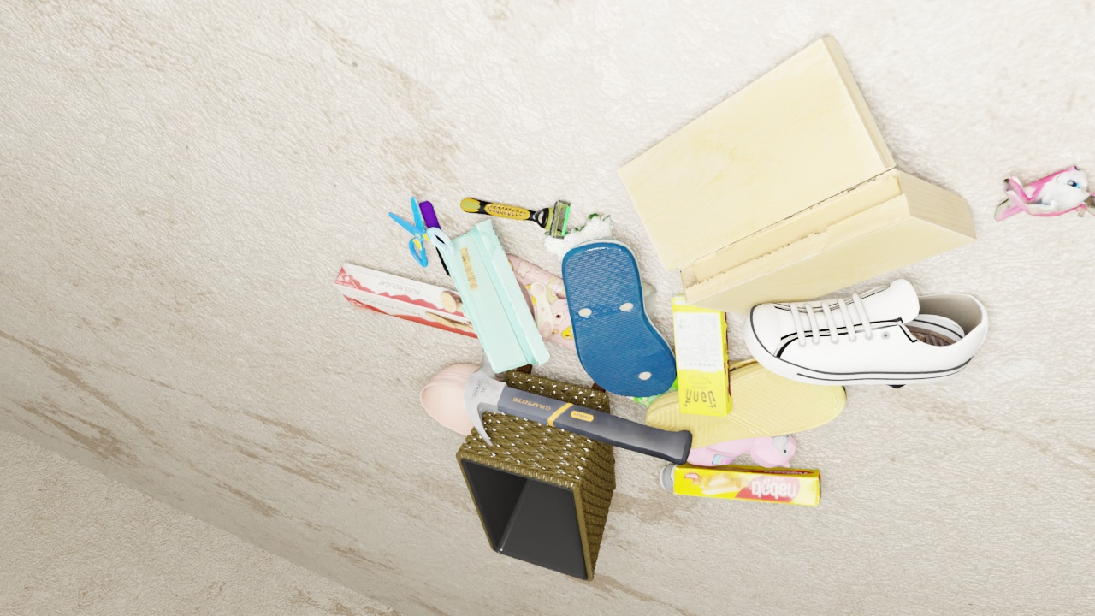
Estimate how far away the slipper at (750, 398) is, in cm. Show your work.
Opposite edges: (645, 421), (845, 390)
Real size parallel to the image plane ≈ 26.0 cm
Size in pixels = √((845 - 645)² + (421 - 390)²) = 202 px
Focal length ≈ 780 px
Depth = focal length · real size / size in pixels = 780 · 26.0 / 202 = 100.4 cm
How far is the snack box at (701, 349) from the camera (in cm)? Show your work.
Opposite edges: (681, 295), (689, 414)
Real size parallel to the image plane ≈ 14.4 cm
Size in pixels = √((689 - 681)² + (414 - 295)²) = 119 px
Depth = focal length · real size / size in pixels = 780 · 14.4 / 119 = 94.4 cm
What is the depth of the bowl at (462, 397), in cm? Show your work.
Opposite edges: (421, 390), (497, 410)
Real size parallel to the image plane ≈ 12.7 cm
Size in pixels = √((497 - 421)² + (410 - 390)²) = 79 px
Depth = focal length · real size / size in pixels = 780 · 12.7 / 79 = 125.4 cm
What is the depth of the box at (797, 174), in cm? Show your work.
Opposite edges: (663, 265), (879, 126)
Real size parallel to the image plane ≈ 24.6 cm
Size in pixels = √((879 - 663)² + (265 - 126)²) = 257 px
Depth = focal length · real size / size in pixels = 780 · 24.6 / 257 = 74.7 cm
